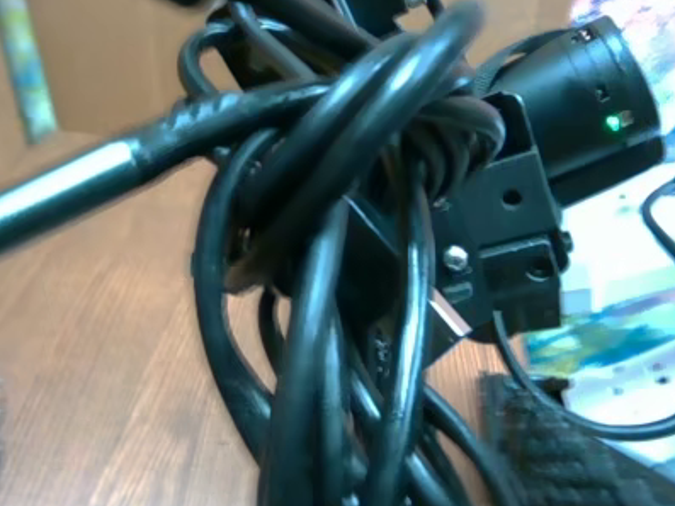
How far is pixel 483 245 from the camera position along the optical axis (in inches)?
7.55

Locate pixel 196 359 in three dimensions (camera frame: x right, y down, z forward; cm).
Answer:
(-16.6, 12.4, 63.5)

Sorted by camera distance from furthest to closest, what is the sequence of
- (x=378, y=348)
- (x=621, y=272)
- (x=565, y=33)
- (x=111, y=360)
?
(x=111, y=360) > (x=621, y=272) > (x=565, y=33) > (x=378, y=348)

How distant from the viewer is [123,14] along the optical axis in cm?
81.5

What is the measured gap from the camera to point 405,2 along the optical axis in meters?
0.173

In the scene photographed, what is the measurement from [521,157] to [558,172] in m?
0.065

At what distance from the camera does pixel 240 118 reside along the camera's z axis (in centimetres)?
9.8

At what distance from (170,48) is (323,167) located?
85.8 centimetres

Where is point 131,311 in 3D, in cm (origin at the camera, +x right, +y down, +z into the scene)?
(-26.1, 7.5, 67.5)

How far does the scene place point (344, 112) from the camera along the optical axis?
0.092 meters

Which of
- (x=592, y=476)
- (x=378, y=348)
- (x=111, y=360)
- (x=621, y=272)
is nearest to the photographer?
(x=592, y=476)

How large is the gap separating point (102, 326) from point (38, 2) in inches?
21.90

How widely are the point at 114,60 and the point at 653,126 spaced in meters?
0.847

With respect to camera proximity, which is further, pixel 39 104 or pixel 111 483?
pixel 39 104

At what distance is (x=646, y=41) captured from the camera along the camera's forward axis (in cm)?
81.5

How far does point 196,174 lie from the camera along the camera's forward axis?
903 millimetres

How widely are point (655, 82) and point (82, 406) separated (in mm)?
886

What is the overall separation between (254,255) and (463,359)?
61.3cm

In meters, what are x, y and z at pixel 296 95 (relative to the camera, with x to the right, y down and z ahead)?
(-0.008, -0.029, 0.100)

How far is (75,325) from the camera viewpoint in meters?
0.649

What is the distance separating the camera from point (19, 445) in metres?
0.529

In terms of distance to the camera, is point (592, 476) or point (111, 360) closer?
point (592, 476)

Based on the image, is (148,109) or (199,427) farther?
(148,109)
